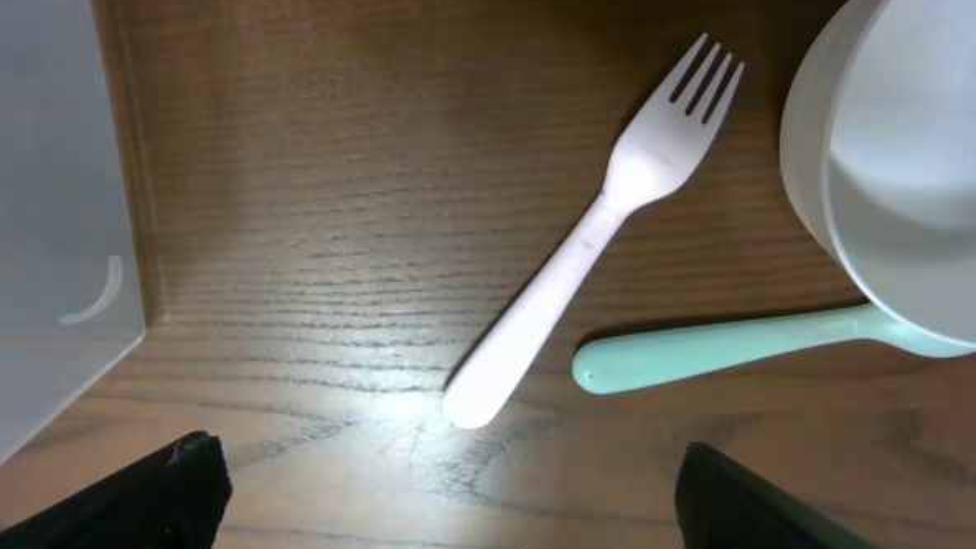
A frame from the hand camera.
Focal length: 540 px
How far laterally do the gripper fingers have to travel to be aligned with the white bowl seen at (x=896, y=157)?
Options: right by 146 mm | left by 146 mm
right by 146 mm
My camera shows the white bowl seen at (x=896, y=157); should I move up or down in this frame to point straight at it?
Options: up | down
up
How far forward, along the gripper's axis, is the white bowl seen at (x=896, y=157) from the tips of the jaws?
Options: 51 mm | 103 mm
103 mm
